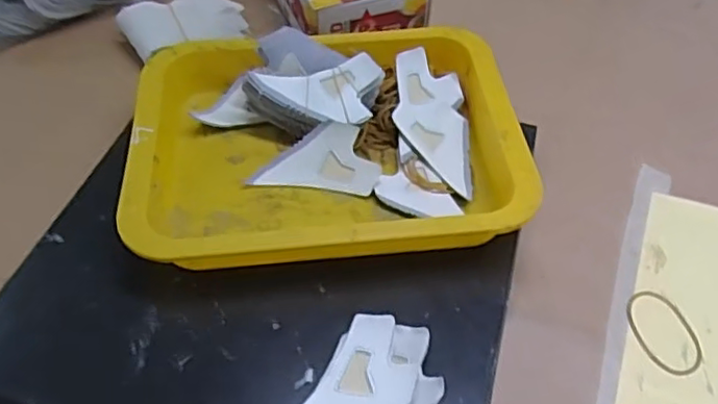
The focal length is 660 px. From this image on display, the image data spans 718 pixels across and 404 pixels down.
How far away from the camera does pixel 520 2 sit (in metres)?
0.611

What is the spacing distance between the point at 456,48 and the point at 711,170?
0.209 m

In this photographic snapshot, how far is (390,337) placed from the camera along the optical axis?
0.353 m

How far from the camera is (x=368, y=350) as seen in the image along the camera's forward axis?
13.72 inches

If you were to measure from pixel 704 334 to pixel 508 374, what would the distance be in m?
0.127

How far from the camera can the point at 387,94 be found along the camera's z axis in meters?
0.477

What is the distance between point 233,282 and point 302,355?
0.065m

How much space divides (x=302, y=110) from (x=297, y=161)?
0.114ft

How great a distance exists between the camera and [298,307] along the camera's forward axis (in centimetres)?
39.2

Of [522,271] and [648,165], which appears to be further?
[648,165]

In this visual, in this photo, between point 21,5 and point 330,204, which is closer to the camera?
point 330,204

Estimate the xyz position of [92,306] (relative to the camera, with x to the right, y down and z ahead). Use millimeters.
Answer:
(-159, 63, 391)

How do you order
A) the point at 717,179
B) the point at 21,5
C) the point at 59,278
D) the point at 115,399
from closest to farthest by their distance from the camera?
the point at 115,399 → the point at 59,278 → the point at 717,179 → the point at 21,5

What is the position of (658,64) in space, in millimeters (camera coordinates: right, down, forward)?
(257, -119, 565)

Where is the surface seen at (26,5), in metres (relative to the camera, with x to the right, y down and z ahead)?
(-0.281, -0.166, 0.554)

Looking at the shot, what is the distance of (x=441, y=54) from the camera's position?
49.4 cm

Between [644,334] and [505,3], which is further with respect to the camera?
[505,3]

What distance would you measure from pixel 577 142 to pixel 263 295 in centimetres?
27.4

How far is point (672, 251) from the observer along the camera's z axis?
1.451ft

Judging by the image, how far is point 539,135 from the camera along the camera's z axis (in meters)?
0.514

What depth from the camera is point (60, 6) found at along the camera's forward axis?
1.877 ft

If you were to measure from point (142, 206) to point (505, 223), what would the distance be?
0.711 feet

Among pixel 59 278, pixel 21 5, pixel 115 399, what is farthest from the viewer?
pixel 21 5
